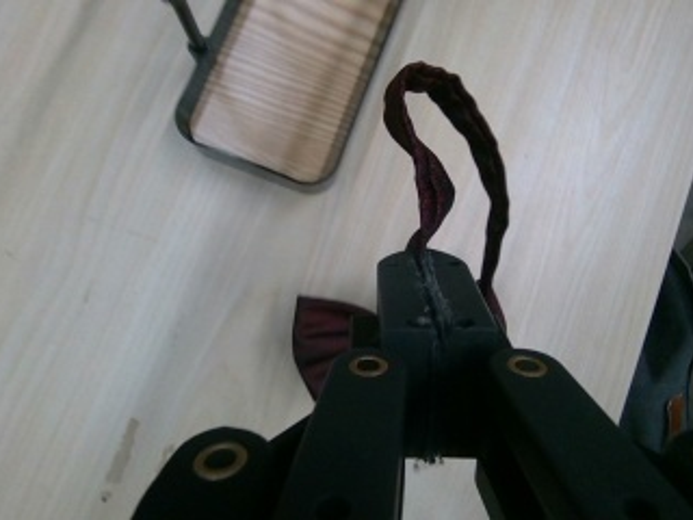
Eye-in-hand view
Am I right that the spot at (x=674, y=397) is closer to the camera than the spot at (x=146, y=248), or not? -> no
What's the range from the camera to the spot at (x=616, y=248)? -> 30.2 centimeters
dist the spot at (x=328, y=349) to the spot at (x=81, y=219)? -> 17.1 centimeters
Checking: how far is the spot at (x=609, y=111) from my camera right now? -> 31.0 centimeters
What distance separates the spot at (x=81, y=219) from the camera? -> 29.7 centimeters
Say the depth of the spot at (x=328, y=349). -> 27.9 centimeters
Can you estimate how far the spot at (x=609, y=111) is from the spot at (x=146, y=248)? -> 31.8 centimeters
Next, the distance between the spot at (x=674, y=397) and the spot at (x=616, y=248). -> 14.4 centimeters
